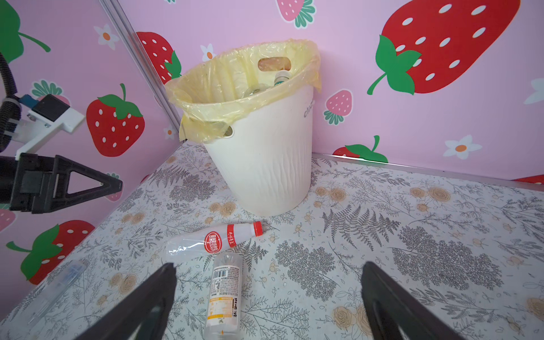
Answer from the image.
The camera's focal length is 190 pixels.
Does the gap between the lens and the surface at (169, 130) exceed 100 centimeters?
Nope.
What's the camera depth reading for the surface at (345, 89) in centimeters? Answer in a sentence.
The distance from the camera to the surface at (345, 89) is 46.5 centimeters.
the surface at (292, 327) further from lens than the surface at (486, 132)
Nope.
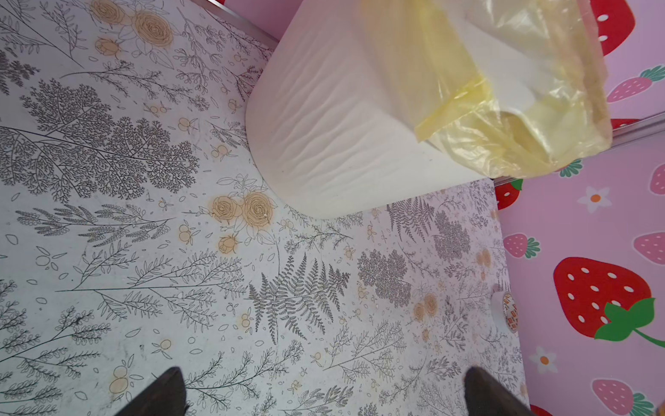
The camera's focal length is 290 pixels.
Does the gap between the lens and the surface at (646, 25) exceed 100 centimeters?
Nope.
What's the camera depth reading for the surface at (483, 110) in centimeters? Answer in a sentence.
The distance from the camera to the surface at (483, 110) is 17.4 centimeters.
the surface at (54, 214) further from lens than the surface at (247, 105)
Nope.
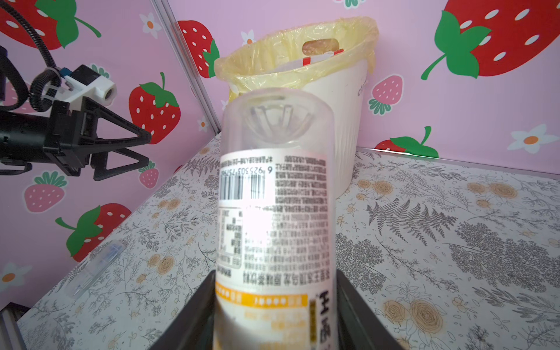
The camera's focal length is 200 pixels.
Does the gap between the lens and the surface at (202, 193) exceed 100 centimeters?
Nope.
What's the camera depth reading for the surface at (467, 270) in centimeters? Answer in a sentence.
The distance from the camera to the surface at (467, 270) is 31.5 centimeters.
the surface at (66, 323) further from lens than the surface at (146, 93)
Nope.
